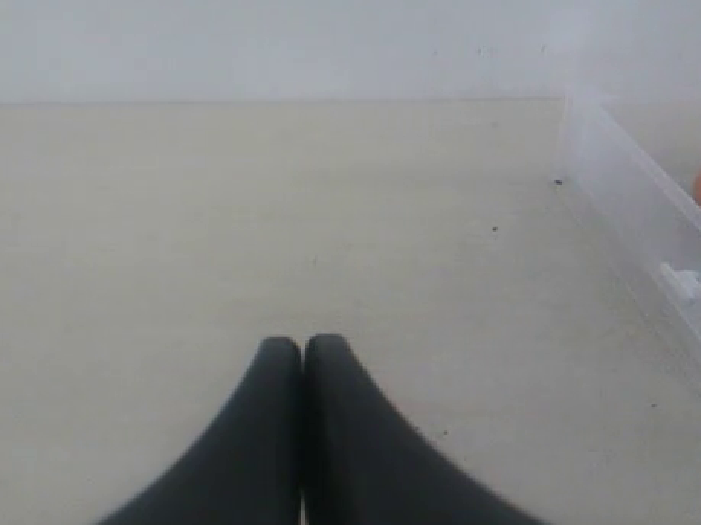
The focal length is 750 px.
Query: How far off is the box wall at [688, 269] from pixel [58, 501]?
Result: Around 235 mm.
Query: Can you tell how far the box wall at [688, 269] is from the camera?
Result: Around 293 mm.
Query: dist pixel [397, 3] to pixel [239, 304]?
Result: Around 239 mm.
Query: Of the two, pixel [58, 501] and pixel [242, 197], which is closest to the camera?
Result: Pixel [58, 501].
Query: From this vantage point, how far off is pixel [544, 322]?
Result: Around 305 mm.
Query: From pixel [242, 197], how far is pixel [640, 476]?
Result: Around 223 mm.
